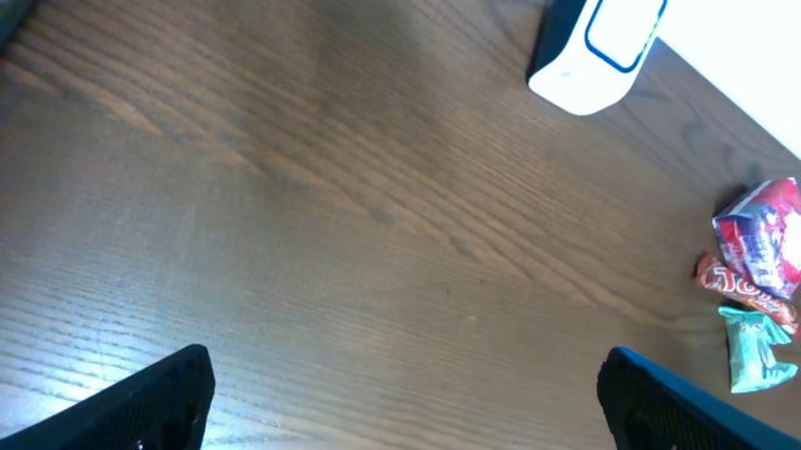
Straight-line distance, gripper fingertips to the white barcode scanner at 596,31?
Around 37.0 cm, I'd say.

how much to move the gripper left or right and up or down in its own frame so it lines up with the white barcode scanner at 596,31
Move 16.9 cm right and 7.0 cm up.

